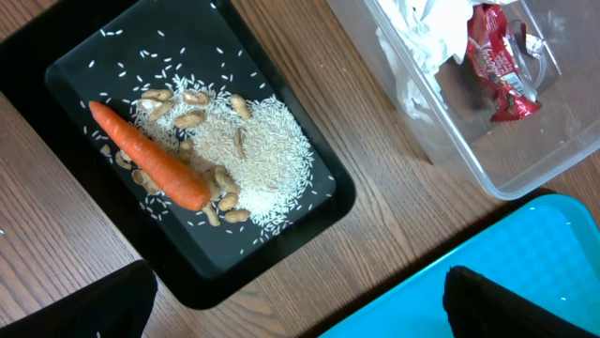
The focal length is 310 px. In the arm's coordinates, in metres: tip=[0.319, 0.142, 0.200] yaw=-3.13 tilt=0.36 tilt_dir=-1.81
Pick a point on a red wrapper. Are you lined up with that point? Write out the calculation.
Red wrapper: at (488, 50)
Spot straight below the gripper: (280, 182)
Gap right in the picture ~ 0.172 m
Gap up in the picture ~ 0.118 m
Picture right, in the arm's axes = (cos(yaw), sin(yaw)) = (cos(-3.13), sin(-3.13)) = (-1.000, -0.012)
Picture up, in the arm's axes = (-sin(yaw), cos(yaw)) = (0.012, -1.000)
Move = gap right * picture right + gap up * picture up = 0.172 * (-1.000, -0.012) + 0.118 * (0.012, -1.000) = (-0.171, -0.120) m
Target = tip + move = (0.319, 0.142) + (-0.171, -0.120) = (0.148, 0.022) m
Length of the move = sqrt((-0.171)**2 + (-0.120)**2) = 0.209 m
Lined up (within 0.02 m)? 0.209 >= 0.02, so no
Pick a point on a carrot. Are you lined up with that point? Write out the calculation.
Carrot: at (175, 178)
Spot straight below the gripper: (280, 182)
Gap right in the picture ~ -0.092 m
Gap up in the picture ~ 0.007 m
Picture right, in the arm's axes = (cos(yaw), sin(yaw)) = (cos(-3.13), sin(-3.13)) = (-1.000, -0.012)
Picture up, in the arm's axes = (-sin(yaw), cos(yaw)) = (0.012, -1.000)
Move = gap right * picture right + gap up * picture up = -0.092 * (-1.000, -0.012) + 0.007 * (0.012, -1.000) = (0.092, -0.006) m
Target = tip + move = (0.319, 0.142) + (0.092, -0.006) = (0.411, 0.136) m
Length of the move = sqrt(0.092**2 + (-0.006)**2) = 0.092 m
Lined up (within 0.02 m)? 0.092 >= 0.02, so no
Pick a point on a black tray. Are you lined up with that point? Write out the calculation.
Black tray: at (202, 284)
Spot straight below the gripper: (280, 182)
Gap right in the picture ~ -0.078 m
Gap up in the picture ~ -0.103 m
Picture right, in the arm's axes = (cos(yaw), sin(yaw)) = (cos(-3.13), sin(-3.13)) = (-1.000, -0.012)
Picture up, in the arm's axes = (-sin(yaw), cos(yaw)) = (0.012, -1.000)
Move = gap right * picture right + gap up * picture up = -0.078 * (-1.000, -0.012) + (-0.103) * (0.012, -1.000) = (0.077, 0.104) m
Target = tip + move = (0.319, 0.142) + (0.077, 0.104) = (0.396, 0.246) m
Length of the move = sqrt(0.077**2 + 0.104**2) = 0.129 m
Lined up (within 0.02 m)? 0.129 >= 0.02, so no
